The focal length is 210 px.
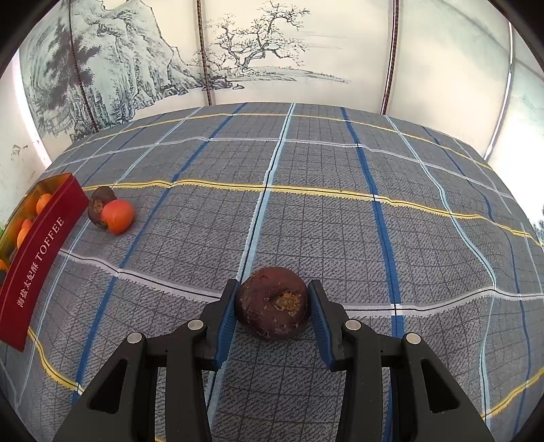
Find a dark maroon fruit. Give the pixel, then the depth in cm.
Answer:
(272, 303), 9.8 cm

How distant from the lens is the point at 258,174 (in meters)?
0.209

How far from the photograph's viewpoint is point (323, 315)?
84 mm

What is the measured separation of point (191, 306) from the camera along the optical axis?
121 millimetres

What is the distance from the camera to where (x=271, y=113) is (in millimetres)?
340

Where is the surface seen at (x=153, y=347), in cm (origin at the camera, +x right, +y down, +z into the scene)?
(-4.7, 4.6, 6.3)

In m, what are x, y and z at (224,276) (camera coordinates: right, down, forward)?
(-0.033, 0.031, 0.135)

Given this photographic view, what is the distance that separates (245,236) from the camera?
157 mm

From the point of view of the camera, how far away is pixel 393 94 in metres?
0.398

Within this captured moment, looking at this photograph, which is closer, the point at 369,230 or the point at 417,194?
the point at 369,230

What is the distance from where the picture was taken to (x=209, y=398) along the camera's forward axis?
84 millimetres

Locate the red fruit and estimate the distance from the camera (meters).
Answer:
[117, 216], 0.147 meters

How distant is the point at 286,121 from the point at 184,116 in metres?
0.229

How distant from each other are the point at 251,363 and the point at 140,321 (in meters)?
0.079

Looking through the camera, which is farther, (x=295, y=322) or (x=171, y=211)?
(x=171, y=211)

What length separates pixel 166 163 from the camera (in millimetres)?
236

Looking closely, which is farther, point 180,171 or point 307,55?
point 307,55

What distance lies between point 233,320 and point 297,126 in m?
0.289

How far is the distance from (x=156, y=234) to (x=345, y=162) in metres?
0.211
